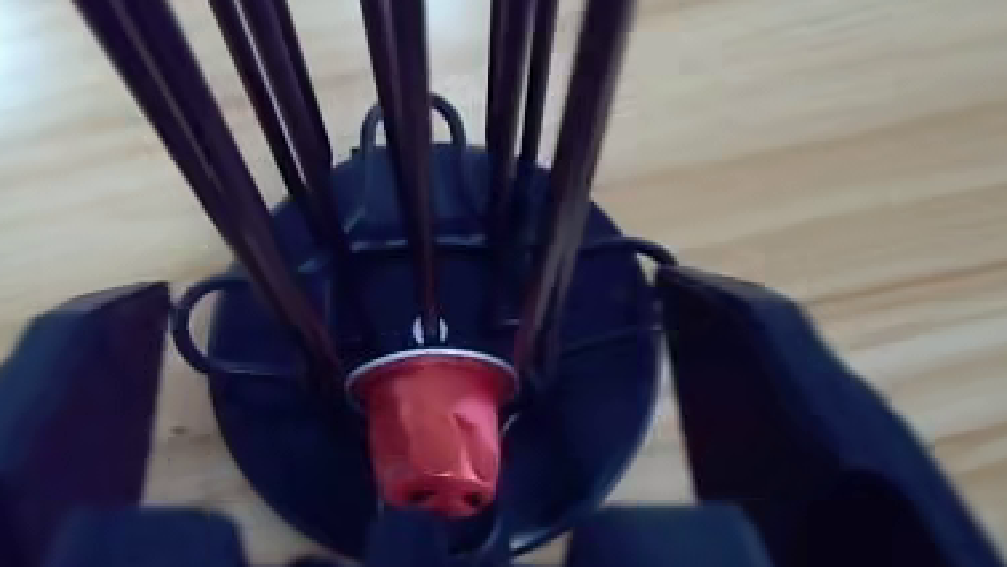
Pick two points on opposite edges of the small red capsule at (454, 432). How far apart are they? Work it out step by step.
True span ≈ 2.7 cm
Edge pixels: (365, 418), (502, 441)
Span in pixels = sqrt((502 - 365)^2 + (441 - 418)^2) = 139 px
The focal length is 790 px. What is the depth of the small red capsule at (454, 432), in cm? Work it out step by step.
Depth = focal length * true span / span in pixels = 790 * 2.7 / 139 = 15.3 cm
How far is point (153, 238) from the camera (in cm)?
21.6
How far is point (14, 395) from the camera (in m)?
0.08
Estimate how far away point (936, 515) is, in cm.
6.9
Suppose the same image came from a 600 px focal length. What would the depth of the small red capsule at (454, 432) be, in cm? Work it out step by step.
Depth = focal length * true span / span in pixels = 600 * 2.7 / 139 = 11.7 cm
